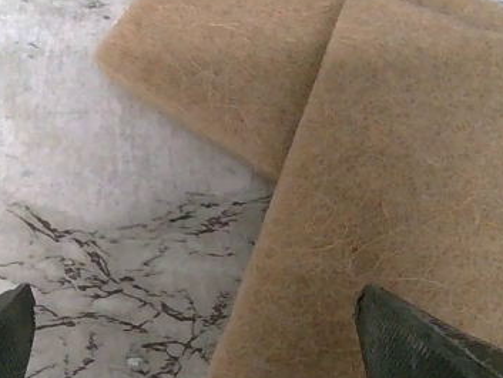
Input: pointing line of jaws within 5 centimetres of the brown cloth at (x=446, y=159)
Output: No
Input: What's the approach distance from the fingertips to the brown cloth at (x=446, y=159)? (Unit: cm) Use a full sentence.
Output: The brown cloth at (x=446, y=159) lies ahead of the gripper tips, along the gripper axis, by 4.7 centimetres.
